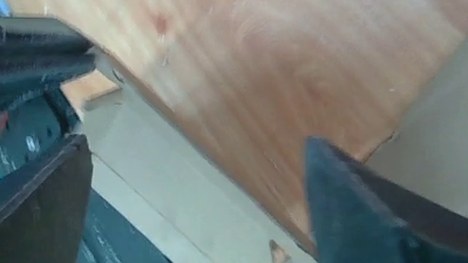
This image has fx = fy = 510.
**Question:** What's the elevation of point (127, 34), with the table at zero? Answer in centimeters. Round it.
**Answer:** 0 centimetres

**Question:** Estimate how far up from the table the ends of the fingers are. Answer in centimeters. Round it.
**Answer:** 19 centimetres

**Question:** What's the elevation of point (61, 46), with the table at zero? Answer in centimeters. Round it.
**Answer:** 19 centimetres

